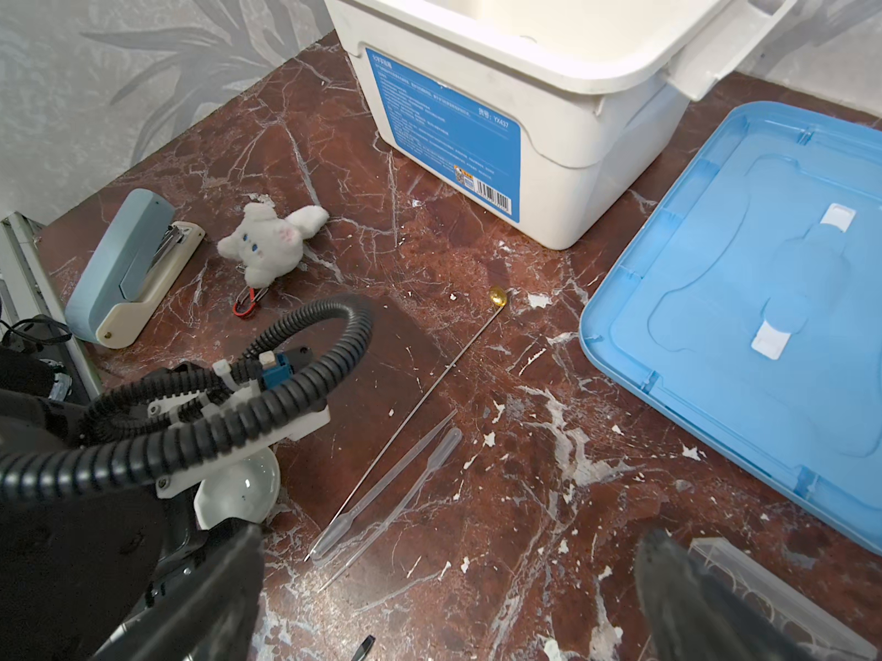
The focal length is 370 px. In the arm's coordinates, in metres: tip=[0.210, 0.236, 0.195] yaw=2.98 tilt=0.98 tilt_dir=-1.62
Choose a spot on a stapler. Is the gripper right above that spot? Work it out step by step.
Stapler: at (130, 269)
Where the gripper would land: (483, 549)
Gap right in the image ≈ -0.331 m
Gap up in the image ≈ 0.229 m
Image right, in the arm's axes = (cos(yaw), sin(yaw)) = (cos(2.98), sin(2.98)) = (-0.987, 0.161)
Image up, in the arm's axes = (-sin(yaw), cos(yaw)) = (-0.161, -0.987)
Move = gap right × image right + gap up × image up = -0.331 × (-0.987, 0.161) + 0.229 × (-0.161, -0.987) = (0.290, -0.279) m
New position = tip + move = (0.210, 0.236) + (0.290, -0.279) = (0.500, -0.043) m
Distance to move = √(0.290² + (-0.279)²) = 0.402 m
Lined up (within 0.02 m)? 0.402 ≥ 0.02, so no
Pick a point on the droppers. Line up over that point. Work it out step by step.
Droppers: at (408, 495)
Where the gripper would land: (483, 549)
Gap right in the image ≈ -0.054 m
Gap up in the image ≈ 0.033 m
Image right, in the arm's axes = (cos(yaw), sin(yaw)) = (cos(2.98), sin(2.98)) = (-0.987, 0.161)
Image up, in the arm's axes = (-sin(yaw), cos(yaw)) = (-0.161, -0.987)
Move = gap right × image right + gap up × image up = -0.054 × (-0.987, 0.161) + 0.033 × (-0.161, -0.987) = (0.048, -0.041) m
New position = tip + move = (0.210, 0.236) + (0.048, -0.041) = (0.258, 0.195) m
Distance to move = √(0.048² + (-0.041)²) = 0.063 m
Lined up before the move (within 0.02 m)? 0.063 ≥ 0.02, so no
